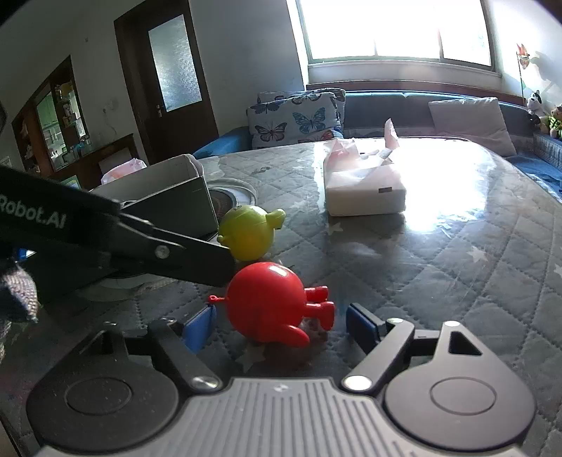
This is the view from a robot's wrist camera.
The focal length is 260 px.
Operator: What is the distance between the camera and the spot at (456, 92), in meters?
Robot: 1.594m
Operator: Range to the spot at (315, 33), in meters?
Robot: 1.991m
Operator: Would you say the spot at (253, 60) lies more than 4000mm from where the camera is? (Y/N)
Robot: N
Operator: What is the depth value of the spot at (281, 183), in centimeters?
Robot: 38.9cm
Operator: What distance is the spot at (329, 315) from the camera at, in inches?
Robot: 5.8in
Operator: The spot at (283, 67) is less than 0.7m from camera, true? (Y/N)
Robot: N
